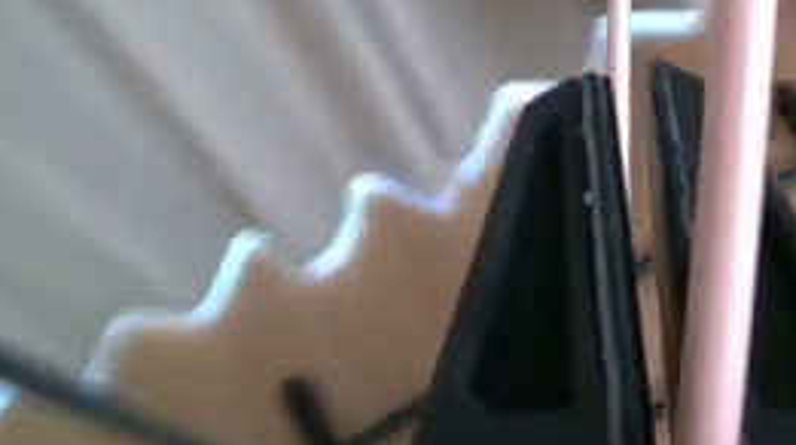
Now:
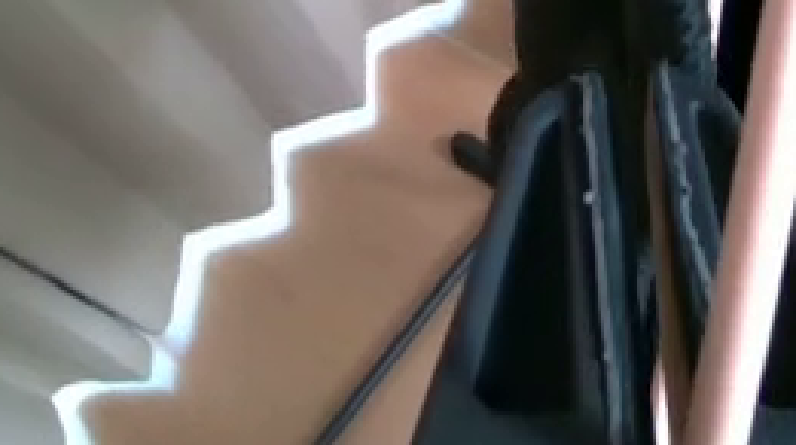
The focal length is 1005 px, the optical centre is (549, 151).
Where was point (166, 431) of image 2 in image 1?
[429, 246]
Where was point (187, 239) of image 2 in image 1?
[503, 87]
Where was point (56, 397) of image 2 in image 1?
[355, 178]
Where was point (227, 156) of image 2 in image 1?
[571, 24]
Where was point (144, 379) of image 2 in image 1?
[431, 196]
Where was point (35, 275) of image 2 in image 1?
[392, 64]
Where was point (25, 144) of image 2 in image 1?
out of view
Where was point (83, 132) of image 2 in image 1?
out of view
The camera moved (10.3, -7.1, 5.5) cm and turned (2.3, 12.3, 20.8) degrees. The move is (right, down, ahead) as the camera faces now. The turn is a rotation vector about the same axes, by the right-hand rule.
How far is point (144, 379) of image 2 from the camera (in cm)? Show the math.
Match in image 1: (431, 196)
Lens distortion: small
With the camera's turn undone = (431, 196) rotated by (-2.3, -12.3, -20.8) degrees = (240, 320)
Parallax in x = 240 - 144 = 96 px
Pixels from centre = 240 - 549 = -309 px
Depth = (focal length * move right - pixels from centre * move ahead) / parallax = (1005 * 10.3 - (-309) * 5.5) / 96 = (10351.5 - (-1699.5)) / 96 = 12051 / 96 = 125.5 cm
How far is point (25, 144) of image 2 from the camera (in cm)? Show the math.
Match in image 1: out of view, so can't triangulate
Depth ≈ 99.8 cm
